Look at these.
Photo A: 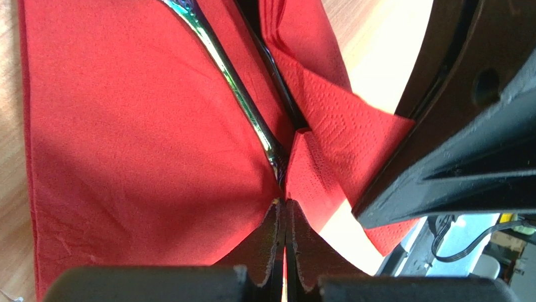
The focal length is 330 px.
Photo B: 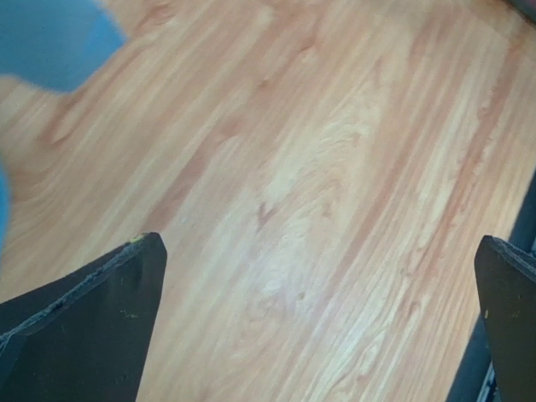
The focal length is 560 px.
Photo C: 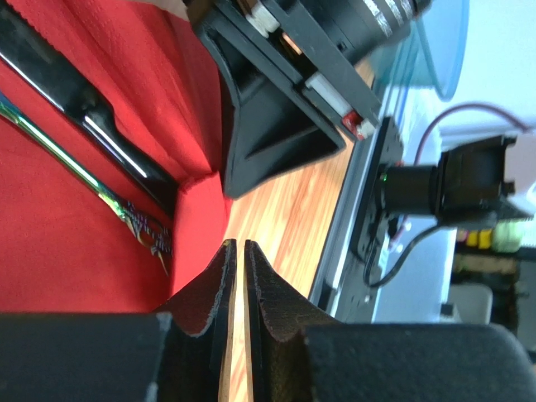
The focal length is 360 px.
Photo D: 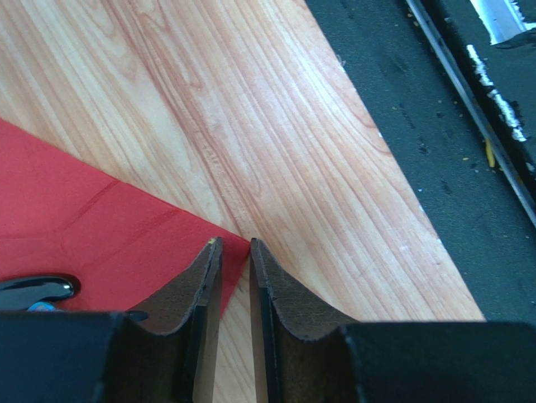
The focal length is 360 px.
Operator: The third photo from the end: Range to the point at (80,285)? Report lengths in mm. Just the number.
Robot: 108
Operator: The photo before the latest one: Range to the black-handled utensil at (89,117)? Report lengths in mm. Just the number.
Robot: 158
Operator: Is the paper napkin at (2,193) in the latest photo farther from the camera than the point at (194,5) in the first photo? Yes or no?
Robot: yes
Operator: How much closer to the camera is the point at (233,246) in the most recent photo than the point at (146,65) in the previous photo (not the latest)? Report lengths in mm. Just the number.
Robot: 30
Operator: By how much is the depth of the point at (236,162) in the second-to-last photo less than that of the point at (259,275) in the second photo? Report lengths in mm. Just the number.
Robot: 219
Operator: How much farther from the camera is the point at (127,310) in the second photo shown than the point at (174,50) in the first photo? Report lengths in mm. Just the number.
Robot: 24
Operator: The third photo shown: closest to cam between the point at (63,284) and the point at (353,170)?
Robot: point at (63,284)
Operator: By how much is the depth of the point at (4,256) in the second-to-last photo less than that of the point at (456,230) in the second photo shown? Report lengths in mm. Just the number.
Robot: 347
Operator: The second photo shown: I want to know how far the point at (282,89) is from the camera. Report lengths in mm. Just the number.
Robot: 466
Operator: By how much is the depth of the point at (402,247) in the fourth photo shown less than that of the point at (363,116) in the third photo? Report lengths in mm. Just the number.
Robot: 22
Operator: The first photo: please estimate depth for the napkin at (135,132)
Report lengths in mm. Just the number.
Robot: 100
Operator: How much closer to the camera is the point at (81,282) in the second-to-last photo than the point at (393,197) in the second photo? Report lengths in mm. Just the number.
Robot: 313
